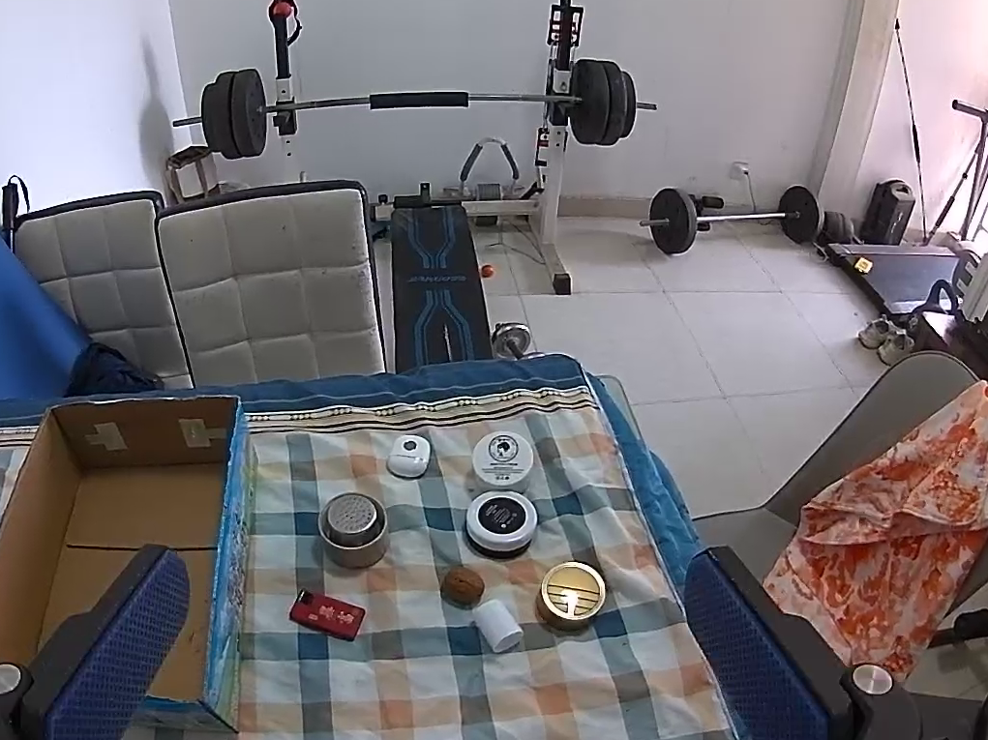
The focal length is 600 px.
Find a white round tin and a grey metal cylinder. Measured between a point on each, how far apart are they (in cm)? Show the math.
White round tin: at (505, 455), depth ≈ 64.9 cm
Grey metal cylinder: at (352, 530), depth ≈ 56.7 cm
Gap across the image ≈ 17.1 cm
Depth gap = 64.9 - 56.7 = 8.2 cm
Total distance = sqrt(gap across the image^2 + depth gap^2) = sqrt(17.1^2 + 8.2^2) = 19.0 cm
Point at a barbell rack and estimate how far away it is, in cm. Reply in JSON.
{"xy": [420, 100], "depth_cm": 187.9}
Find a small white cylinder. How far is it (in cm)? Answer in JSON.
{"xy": [500, 624], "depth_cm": 51.9}
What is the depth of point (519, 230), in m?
2.520
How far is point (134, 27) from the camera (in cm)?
158.7
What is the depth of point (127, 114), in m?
1.640
